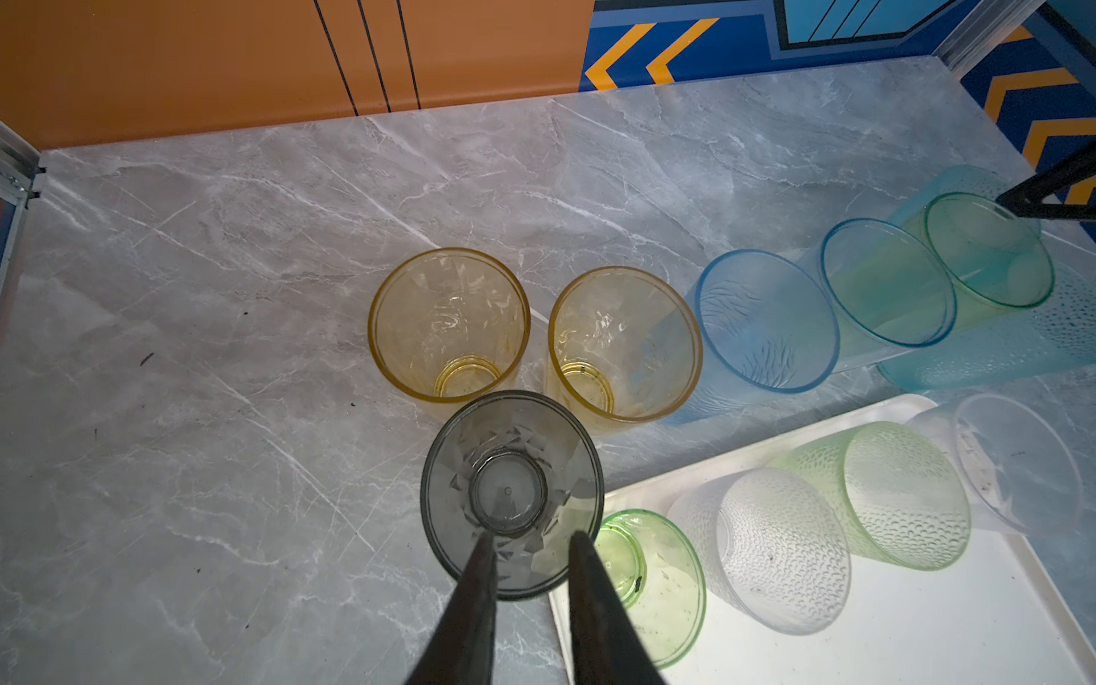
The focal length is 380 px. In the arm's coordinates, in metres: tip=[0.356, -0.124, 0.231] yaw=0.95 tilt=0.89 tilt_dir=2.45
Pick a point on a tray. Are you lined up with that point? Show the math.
Tray: pixel (976, 621)
Where the gripper would land if lowered vertically: (514, 541)
Offset right in the image ≈ 0.361 m
Offset up in the image ≈ -0.063 m
Image right, in the arm's axes = (cos(yaw), sin(yaw)) = (cos(0.95), sin(0.95)) = (0.582, 0.813)
Image up, in the arm's axes = (-sin(yaw), cos(yaw)) = (-0.813, 0.582)
Move = offset right × image right + offset up × image up = 0.361 × (0.582, 0.813) + (-0.063) × (-0.813, 0.582) = (0.261, 0.257) m
New position = tip + move = (0.356, -0.124) + (0.261, 0.257) = (0.617, 0.133) m
Length of the move = √(0.261² + 0.257²) = 0.366 m
Lined up (within 0.02 m)? 0.366 ≥ 0.02, so no
